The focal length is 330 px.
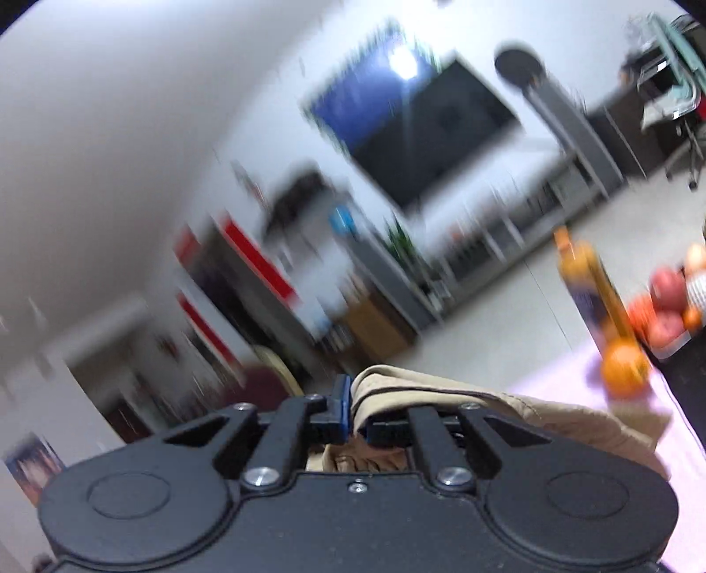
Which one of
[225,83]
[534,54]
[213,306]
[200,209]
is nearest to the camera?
[534,54]

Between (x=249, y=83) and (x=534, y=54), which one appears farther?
(x=249, y=83)

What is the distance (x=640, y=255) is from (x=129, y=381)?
6.210m

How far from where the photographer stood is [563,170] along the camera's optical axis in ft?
5.972

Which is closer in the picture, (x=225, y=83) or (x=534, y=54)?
(x=534, y=54)

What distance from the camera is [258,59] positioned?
210.1 cm

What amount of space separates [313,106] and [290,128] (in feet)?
0.887

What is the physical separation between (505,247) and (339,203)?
130.9 centimetres

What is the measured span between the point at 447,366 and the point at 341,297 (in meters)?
1.232

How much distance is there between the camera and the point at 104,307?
3.375 meters

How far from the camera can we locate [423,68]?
1.913m

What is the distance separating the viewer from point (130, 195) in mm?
2454

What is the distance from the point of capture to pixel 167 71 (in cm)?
166.1

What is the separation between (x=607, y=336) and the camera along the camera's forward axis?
474 mm

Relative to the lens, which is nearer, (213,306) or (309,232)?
(309,232)

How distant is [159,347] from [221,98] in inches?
137.06

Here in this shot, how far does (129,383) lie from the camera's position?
4295 mm

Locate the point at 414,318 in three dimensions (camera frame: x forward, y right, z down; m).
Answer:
(2.561, 0.427, 0.097)

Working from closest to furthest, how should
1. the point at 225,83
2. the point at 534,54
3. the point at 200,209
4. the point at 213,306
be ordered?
the point at 534,54 < the point at 225,83 < the point at 200,209 < the point at 213,306

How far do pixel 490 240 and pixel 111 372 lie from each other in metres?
5.613

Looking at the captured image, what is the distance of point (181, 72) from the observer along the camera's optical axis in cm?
176.2

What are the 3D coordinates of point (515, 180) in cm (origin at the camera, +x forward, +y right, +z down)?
(208.1, 113.3, -91.1)

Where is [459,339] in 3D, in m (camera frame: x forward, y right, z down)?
(2.110, 0.661, 0.223)
